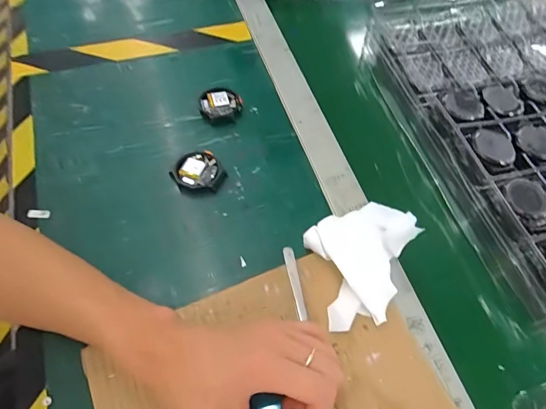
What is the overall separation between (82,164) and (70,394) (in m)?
0.241

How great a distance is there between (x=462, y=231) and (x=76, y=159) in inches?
16.89

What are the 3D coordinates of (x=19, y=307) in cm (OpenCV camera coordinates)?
(-19.4, 8.1, 30.5)

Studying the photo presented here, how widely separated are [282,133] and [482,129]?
0.217m

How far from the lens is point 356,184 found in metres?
0.413

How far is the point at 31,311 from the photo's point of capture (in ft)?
0.998

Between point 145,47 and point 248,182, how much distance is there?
0.913ft

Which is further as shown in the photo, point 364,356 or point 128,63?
point 128,63

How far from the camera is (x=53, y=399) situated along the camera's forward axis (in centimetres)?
29.8

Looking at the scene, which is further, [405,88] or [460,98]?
[405,88]

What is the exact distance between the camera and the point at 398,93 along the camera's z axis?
498 mm

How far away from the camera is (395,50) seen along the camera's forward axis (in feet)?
1.609

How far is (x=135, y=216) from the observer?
1.303 feet

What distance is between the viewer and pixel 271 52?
56.9cm

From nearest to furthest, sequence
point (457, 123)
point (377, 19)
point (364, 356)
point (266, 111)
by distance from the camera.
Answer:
1. point (364, 356)
2. point (457, 123)
3. point (266, 111)
4. point (377, 19)

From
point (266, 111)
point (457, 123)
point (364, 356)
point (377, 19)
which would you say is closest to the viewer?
point (364, 356)

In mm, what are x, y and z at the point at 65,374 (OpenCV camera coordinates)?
(-166, 138, 309)

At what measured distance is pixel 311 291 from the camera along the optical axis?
33.1cm

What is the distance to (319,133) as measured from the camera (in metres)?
0.457

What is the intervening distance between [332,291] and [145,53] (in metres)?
0.425

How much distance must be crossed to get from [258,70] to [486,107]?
0.903 ft

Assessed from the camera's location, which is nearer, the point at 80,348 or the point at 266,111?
the point at 80,348

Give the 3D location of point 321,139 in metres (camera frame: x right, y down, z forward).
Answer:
(0.057, -0.073, 0.453)
